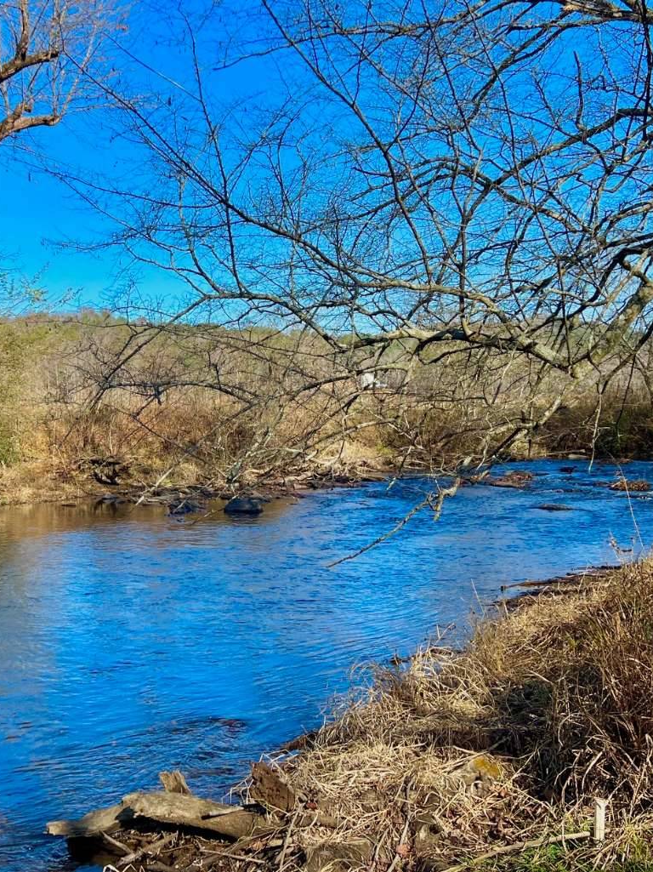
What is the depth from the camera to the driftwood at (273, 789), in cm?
361.7
